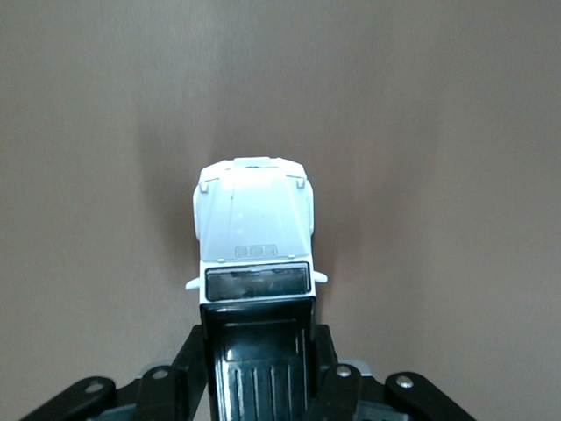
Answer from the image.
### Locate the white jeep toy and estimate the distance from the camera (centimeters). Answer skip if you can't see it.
(253, 219), 13.2 centimeters

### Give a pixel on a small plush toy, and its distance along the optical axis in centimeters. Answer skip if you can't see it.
skip

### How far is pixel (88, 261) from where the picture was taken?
Somewhere near 15.9 centimeters.

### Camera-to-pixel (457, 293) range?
Depth: 18.0 centimeters.

